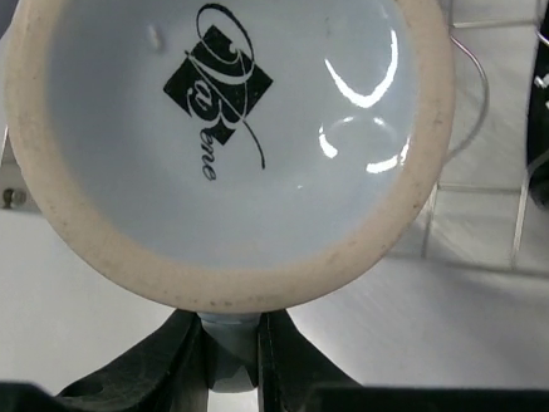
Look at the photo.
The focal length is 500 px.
* **the spot at x=33, y=285 camera range:** 0.371 metres
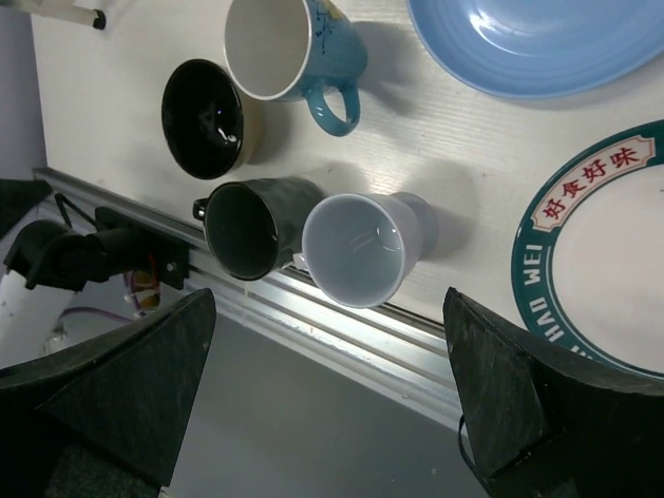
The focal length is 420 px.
* **the spot at x=423, y=118 camera range:** 0.342 metres
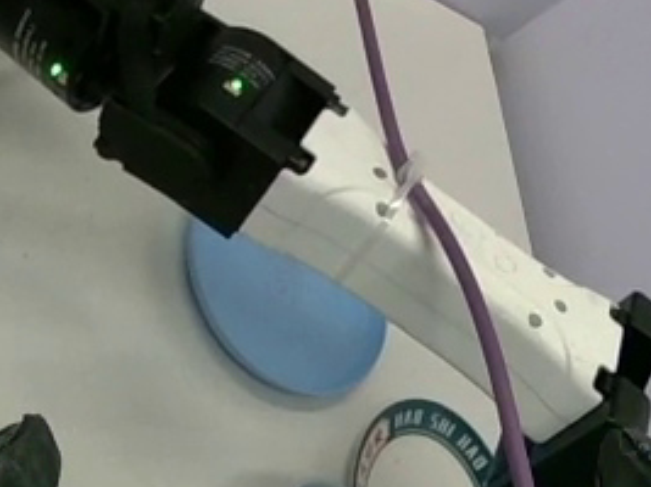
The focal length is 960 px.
* **the spot at x=549, y=329 camera range:** 0.425 metres
